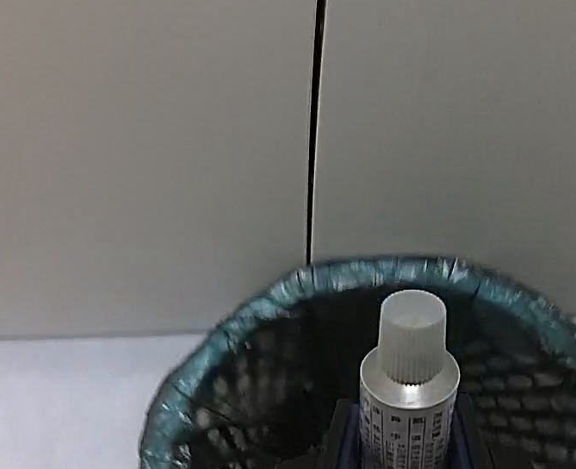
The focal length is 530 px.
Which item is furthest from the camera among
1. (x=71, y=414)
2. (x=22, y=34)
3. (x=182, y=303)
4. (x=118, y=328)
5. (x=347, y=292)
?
(x=71, y=414)

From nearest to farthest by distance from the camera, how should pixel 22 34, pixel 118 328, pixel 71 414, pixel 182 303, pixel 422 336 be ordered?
pixel 422 336, pixel 22 34, pixel 182 303, pixel 118 328, pixel 71 414

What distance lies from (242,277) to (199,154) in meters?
0.131

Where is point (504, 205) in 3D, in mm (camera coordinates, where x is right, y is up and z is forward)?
(99, 15, 231)

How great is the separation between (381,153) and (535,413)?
22.2cm

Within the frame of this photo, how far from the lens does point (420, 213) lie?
24.0 cm

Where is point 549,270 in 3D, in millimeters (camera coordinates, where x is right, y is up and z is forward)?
(166, -21, 308)

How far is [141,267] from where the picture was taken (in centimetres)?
29.6

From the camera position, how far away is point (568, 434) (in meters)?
0.277

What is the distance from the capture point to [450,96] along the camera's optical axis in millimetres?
163

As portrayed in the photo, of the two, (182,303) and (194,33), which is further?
(182,303)

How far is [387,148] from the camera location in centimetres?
19.2

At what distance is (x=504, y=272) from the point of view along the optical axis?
311 millimetres

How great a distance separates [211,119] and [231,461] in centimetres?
26.3

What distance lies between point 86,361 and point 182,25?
1.538 ft

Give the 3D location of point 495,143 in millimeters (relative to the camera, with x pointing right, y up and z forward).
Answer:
(76, 35, 186)

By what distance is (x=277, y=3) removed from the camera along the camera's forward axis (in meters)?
0.130

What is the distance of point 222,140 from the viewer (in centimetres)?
18.8

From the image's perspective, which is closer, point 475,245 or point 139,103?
point 139,103

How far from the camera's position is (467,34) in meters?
0.136

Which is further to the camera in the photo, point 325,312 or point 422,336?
point 325,312

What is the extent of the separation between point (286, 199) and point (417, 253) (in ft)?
0.308
